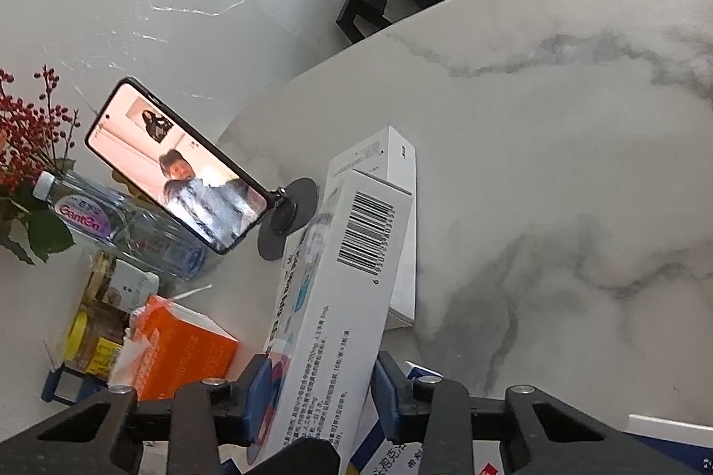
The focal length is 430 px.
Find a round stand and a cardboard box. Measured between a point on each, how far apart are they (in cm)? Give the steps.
Round stand: at (296, 203), depth ≈ 40.3 cm
Cardboard box: at (322, 344), depth ≈ 12.2 cm
Offset across the image ≈ 8.4 cm
Depth offset = 40.3 - 12.2 = 28.1 cm
Total distance = √(offset across the image² + depth offset²) = √(8.4² + 28.1²) = 29.3 cm
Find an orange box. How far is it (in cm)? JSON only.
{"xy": [188, 350], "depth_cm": 34.6}
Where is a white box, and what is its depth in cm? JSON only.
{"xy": [385, 156], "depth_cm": 27.8}
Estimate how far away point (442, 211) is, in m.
0.26
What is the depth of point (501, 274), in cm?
21.2
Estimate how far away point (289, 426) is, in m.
0.11
